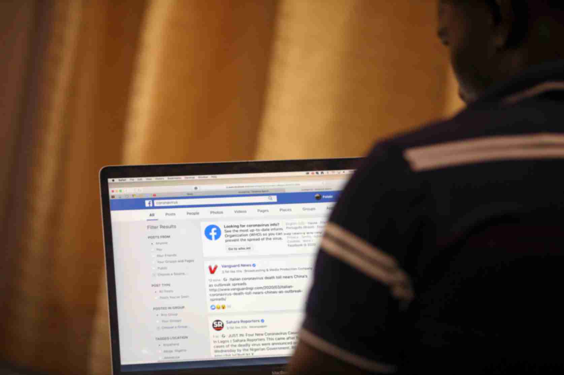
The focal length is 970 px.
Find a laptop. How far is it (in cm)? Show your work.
Position in the image: (212, 262)
Endpoints: (111, 347), (357, 158)
Apparent size = √((357 − 111)² + (347 − 158)²) = 310 px
Physical size ≈ 30.0 cm
Depth = focal length × physical size / apparent size = 970 × 30.0 / 310 = 93.9 cm
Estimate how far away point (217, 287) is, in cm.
94.0
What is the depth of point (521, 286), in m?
0.600
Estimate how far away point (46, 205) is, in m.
1.099
